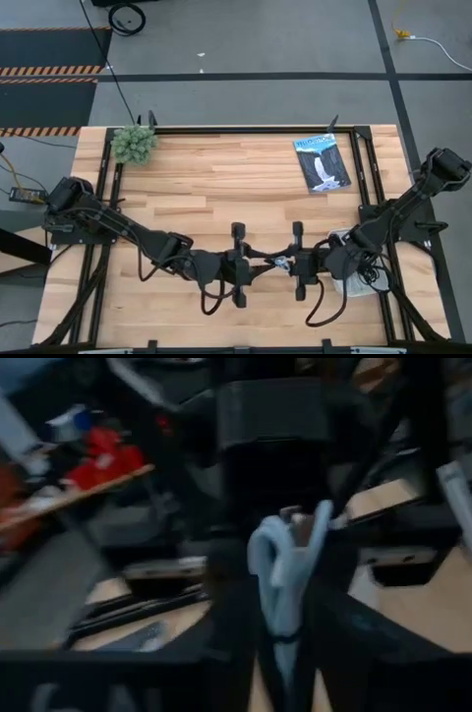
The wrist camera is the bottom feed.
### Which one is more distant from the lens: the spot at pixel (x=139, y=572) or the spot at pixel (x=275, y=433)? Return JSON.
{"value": "spot at pixel (x=139, y=572)"}

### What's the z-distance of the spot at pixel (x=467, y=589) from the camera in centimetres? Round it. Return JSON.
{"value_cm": 38}

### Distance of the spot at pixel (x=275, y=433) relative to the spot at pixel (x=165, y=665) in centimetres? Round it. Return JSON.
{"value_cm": 12}

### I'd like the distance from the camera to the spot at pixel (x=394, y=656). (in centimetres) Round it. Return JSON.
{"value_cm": 6}

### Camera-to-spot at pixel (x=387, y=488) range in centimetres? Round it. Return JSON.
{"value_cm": 62}

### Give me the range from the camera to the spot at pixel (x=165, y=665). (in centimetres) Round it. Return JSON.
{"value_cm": 3}

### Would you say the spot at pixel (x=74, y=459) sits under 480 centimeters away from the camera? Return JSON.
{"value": true}

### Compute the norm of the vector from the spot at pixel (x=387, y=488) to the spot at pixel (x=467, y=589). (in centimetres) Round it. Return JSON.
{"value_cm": 29}

